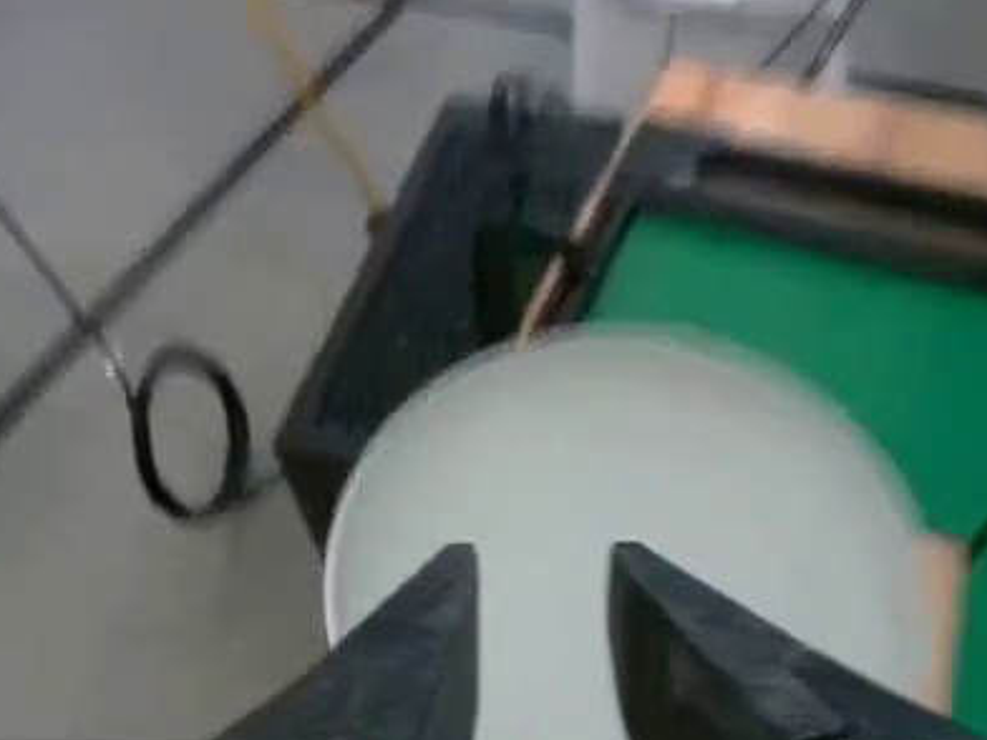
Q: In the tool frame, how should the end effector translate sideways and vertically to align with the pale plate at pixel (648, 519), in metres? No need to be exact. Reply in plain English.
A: To line the gripper up with the pale plate at pixel (648, 519) in its own frame, it should move 0.05 metres right and 0.06 metres down.
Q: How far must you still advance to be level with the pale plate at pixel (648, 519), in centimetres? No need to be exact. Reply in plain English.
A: Along the tool axis, the pale plate at pixel (648, 519) sits beyond the tool tip by 15 centimetres.
